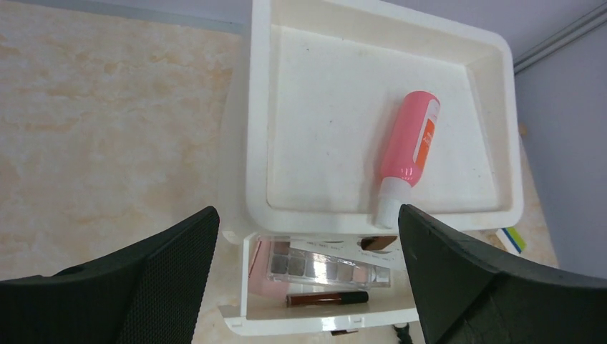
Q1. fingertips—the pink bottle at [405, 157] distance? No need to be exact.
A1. That's about 13 cm.

